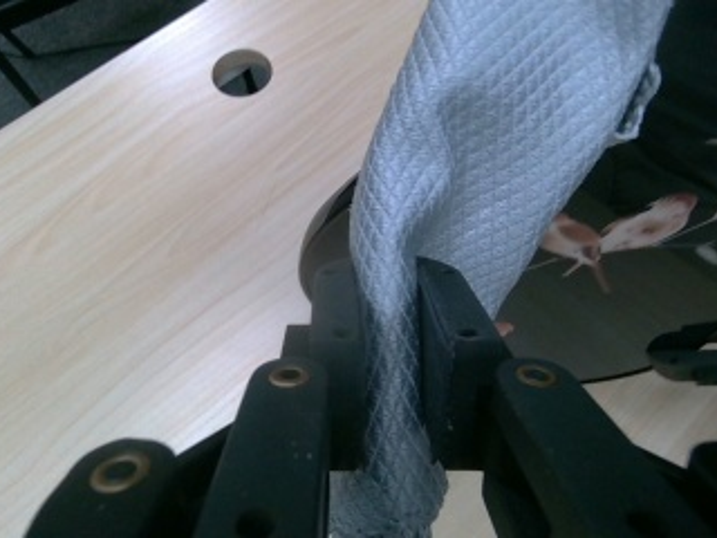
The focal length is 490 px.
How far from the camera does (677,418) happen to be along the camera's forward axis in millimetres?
312

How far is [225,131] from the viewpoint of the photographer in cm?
37.4

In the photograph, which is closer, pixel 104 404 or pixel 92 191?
pixel 104 404

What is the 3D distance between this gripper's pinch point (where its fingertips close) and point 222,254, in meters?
0.247

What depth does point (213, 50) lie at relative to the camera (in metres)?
0.400

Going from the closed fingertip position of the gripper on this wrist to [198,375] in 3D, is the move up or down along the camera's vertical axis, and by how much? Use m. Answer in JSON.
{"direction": "down", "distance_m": 0.061}

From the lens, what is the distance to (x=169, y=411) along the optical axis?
30.3 centimetres

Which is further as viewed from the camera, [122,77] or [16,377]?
[122,77]

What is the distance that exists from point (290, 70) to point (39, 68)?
3.810ft

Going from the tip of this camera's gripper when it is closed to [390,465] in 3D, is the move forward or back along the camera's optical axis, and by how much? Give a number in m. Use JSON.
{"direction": "back", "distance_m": 0.026}

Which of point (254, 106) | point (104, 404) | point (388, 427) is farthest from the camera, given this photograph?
point (254, 106)

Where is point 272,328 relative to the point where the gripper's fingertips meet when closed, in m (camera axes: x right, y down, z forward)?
(-0.063, 0.032, 0.209)

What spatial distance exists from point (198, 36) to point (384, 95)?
16.7cm

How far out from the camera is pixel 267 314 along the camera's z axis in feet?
1.069

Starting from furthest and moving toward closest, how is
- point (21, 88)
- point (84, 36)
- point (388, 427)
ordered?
point (84, 36) → point (21, 88) → point (388, 427)

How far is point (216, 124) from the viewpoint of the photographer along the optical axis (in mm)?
376

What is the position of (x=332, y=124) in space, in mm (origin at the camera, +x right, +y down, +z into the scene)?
(-20, -112, 378)

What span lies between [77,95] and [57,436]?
10.34 inches

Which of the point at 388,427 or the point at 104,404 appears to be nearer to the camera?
the point at 388,427

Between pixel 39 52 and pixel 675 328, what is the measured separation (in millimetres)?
1508

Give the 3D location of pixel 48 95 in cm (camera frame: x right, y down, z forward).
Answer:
(-77.4, -43.3, 117.2)

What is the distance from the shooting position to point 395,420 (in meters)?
0.090

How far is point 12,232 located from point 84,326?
95 millimetres

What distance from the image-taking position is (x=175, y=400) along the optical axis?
30.5cm

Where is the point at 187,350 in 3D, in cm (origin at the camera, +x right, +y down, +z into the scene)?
(-11.3, 5.4, 31.6)

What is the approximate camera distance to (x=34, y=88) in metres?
1.178

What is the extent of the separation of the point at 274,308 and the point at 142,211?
0.405ft
